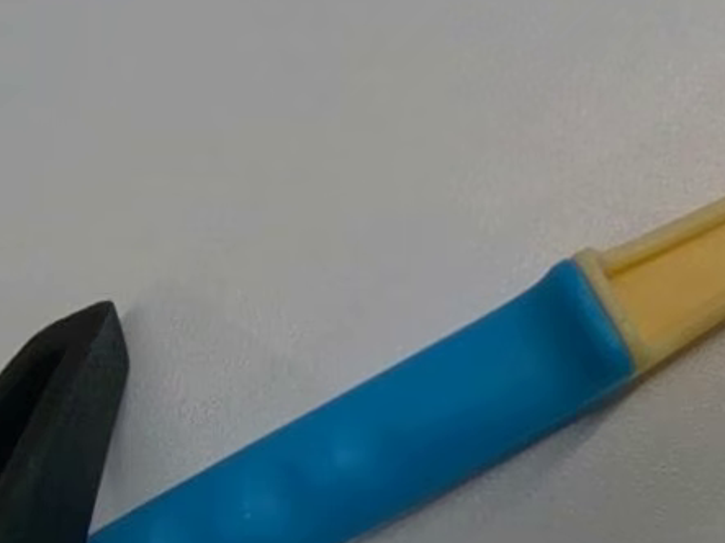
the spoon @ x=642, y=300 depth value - 4 in
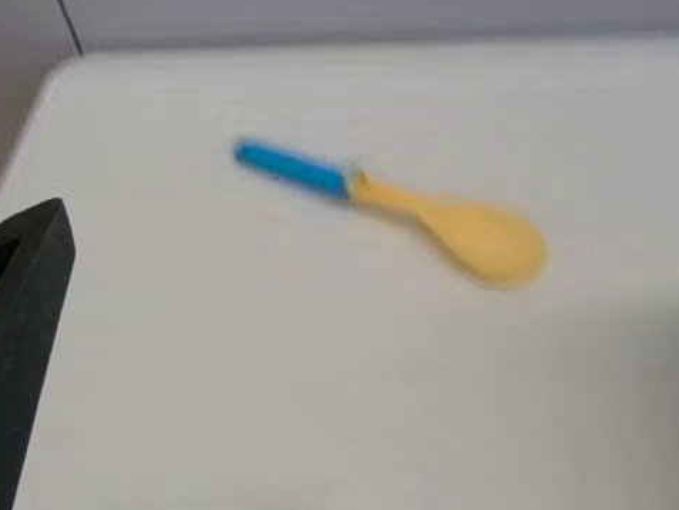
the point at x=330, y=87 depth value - 21 in
